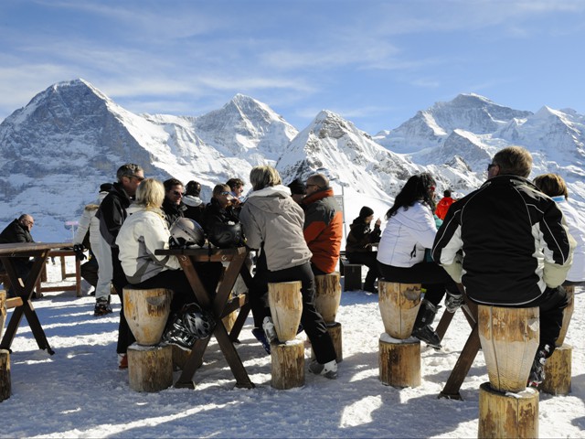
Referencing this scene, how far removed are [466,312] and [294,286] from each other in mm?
1625

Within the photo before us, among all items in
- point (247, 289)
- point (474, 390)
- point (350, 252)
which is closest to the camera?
point (474, 390)

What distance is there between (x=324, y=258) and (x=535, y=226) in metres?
2.10

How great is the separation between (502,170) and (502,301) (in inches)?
30.4

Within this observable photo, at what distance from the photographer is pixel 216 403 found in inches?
138

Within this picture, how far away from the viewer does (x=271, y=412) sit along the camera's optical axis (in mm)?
3314

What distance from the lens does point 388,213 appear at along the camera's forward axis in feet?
13.5

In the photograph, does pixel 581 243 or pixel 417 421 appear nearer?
pixel 417 421

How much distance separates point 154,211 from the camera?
13.1 ft

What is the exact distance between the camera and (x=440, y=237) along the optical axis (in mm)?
3199

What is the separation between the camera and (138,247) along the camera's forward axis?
3.93 metres

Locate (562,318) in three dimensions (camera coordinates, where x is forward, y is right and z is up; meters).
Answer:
(3.42, 1.83, -0.67)

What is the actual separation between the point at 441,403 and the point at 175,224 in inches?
90.5

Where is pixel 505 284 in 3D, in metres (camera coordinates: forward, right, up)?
(2.77, 1.17, -0.36)

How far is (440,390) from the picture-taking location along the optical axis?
374 cm

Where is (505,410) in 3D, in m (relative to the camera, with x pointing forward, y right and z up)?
(2.70, 1.14, -1.02)

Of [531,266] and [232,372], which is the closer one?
[531,266]

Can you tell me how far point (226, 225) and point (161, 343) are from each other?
108cm

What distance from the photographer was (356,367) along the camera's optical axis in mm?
4340

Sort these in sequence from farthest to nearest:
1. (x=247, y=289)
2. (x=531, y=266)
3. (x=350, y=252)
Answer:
(x=350, y=252)
(x=247, y=289)
(x=531, y=266)

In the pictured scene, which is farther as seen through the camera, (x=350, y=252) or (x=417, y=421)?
(x=350, y=252)

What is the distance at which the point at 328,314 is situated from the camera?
453cm

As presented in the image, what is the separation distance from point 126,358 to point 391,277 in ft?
7.83
